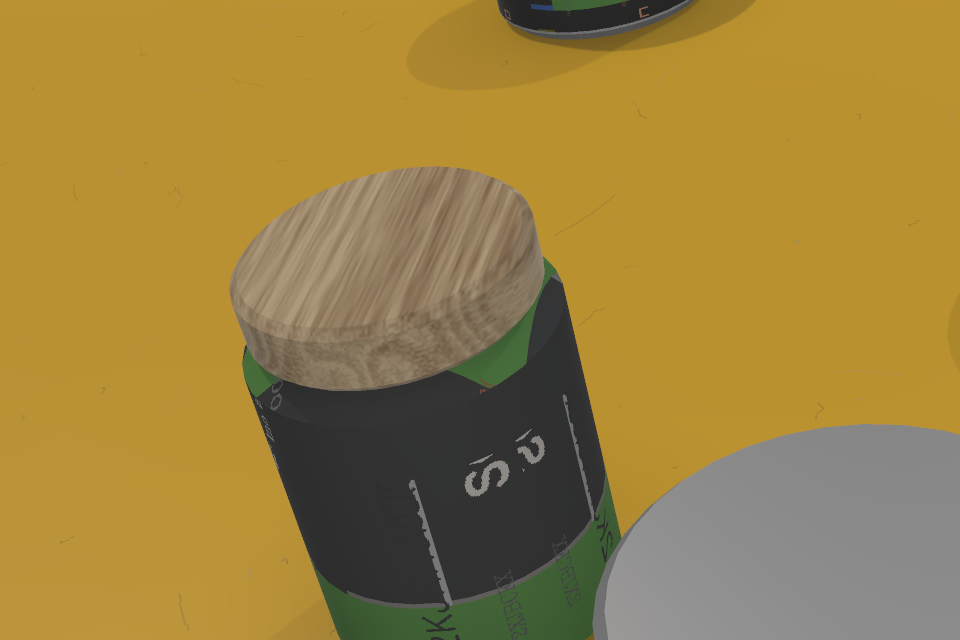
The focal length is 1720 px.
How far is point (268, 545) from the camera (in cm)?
42.9
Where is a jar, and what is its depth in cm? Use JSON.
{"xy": [428, 409], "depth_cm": 32.5}
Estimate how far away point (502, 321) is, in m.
0.328
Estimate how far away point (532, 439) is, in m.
0.339
